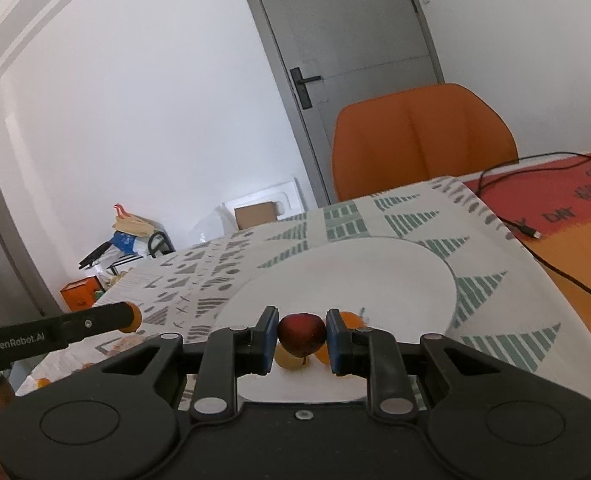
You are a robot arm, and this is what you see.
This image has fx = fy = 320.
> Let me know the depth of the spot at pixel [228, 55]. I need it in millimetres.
Maybe 1507 mm.
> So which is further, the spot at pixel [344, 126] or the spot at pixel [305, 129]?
It would be the spot at pixel [305, 129].
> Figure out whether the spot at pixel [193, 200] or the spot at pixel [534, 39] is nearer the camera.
The spot at pixel [534, 39] is closest.
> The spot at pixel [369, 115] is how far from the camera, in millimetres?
743 mm.
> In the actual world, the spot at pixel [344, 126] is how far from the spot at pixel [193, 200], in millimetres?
About 1370 mm apart.
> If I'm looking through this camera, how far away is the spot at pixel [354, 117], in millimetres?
Looks like 743 mm.
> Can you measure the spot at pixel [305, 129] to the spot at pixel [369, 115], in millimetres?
It comes to 961 mm.
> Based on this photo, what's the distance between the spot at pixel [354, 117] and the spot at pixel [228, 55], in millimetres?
They're about 1163 mm apart.
